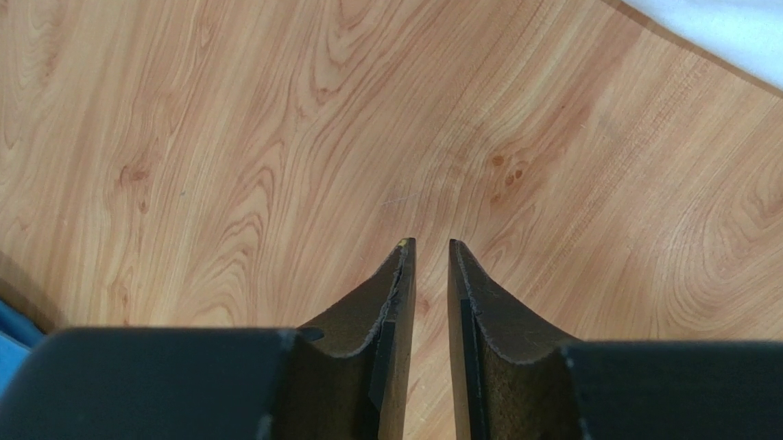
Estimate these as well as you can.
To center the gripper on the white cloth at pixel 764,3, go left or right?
right
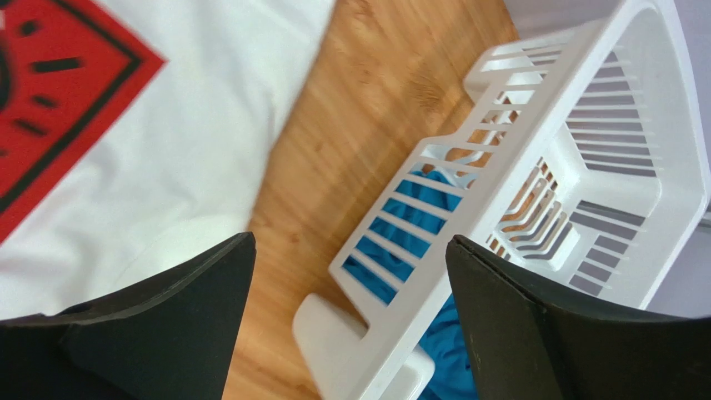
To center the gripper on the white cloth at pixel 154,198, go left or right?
left
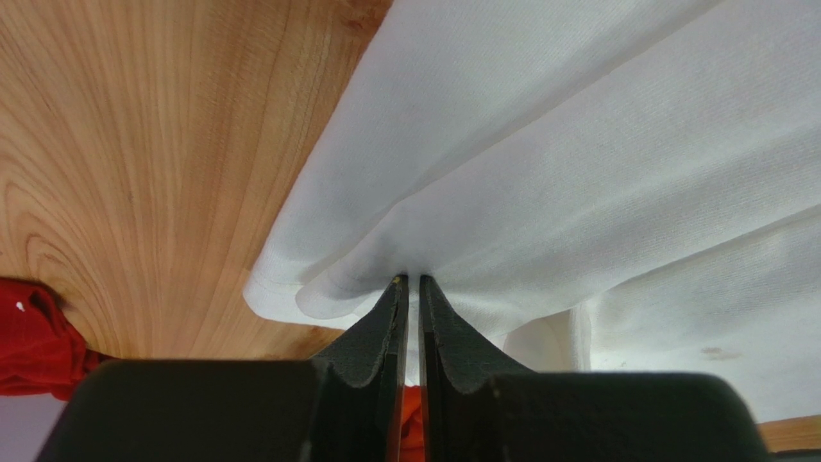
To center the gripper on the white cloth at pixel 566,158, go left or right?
right
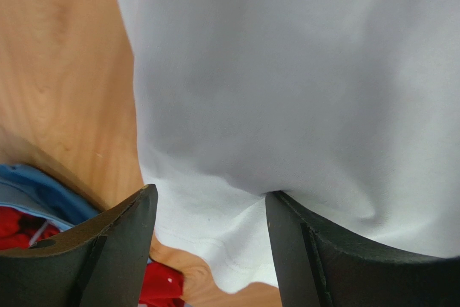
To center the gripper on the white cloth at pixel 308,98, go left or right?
right
